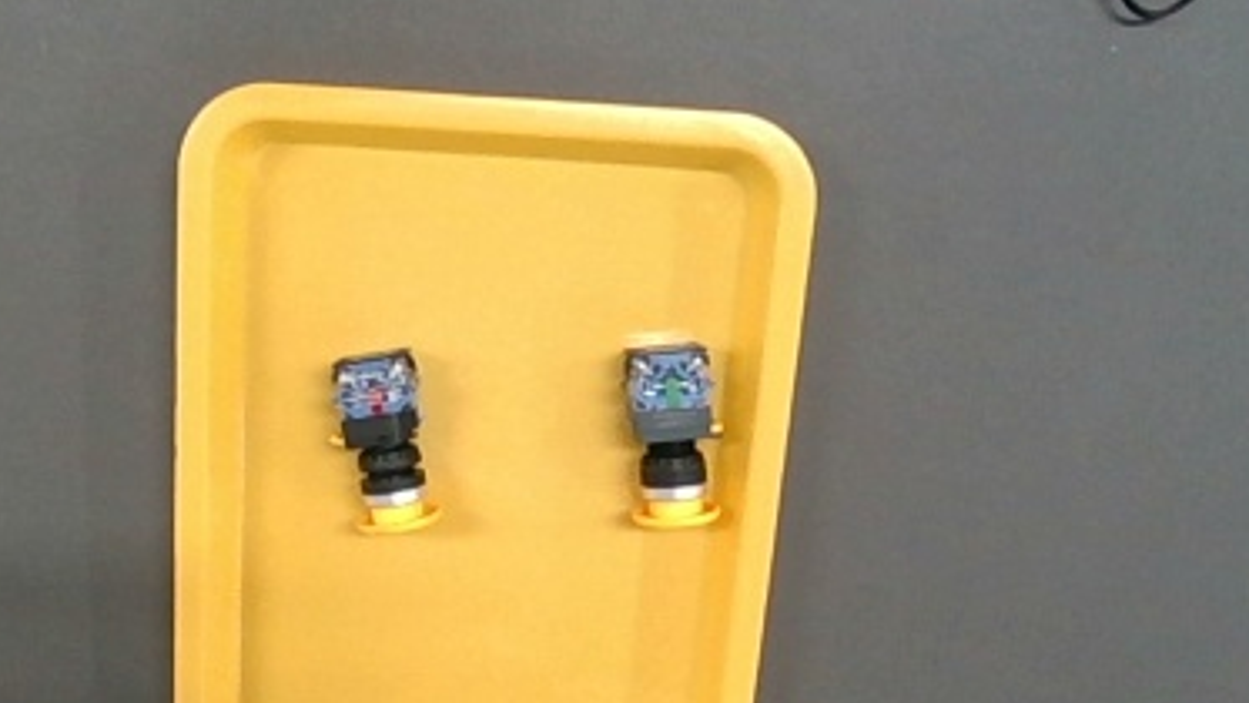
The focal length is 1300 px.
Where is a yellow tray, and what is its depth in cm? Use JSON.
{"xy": [530, 667], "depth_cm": 61.9}
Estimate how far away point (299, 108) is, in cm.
53.5
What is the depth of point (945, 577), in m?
0.599
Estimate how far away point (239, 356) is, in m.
0.584
